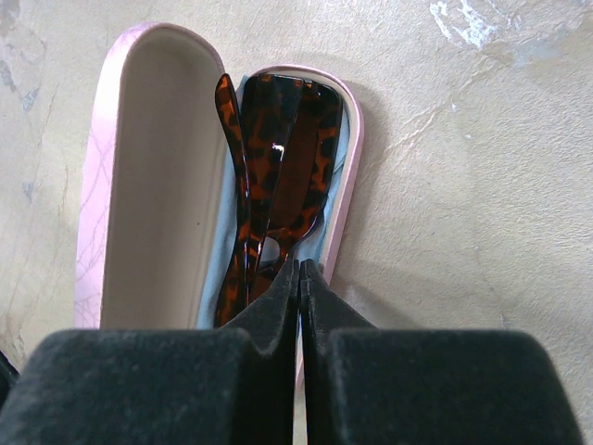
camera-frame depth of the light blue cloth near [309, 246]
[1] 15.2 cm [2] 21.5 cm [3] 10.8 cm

1

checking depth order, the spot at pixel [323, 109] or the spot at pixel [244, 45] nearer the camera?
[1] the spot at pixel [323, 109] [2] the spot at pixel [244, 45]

1

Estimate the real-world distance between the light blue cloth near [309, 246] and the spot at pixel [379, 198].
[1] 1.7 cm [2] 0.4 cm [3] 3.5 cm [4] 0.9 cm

3

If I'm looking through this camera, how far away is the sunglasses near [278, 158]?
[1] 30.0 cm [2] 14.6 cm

2

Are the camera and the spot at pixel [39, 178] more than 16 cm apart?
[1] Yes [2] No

1

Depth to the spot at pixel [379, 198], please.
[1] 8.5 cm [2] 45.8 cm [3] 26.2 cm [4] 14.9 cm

4

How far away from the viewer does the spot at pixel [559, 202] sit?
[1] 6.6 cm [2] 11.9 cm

2

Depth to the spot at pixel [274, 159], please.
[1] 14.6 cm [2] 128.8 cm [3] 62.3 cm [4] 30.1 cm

1

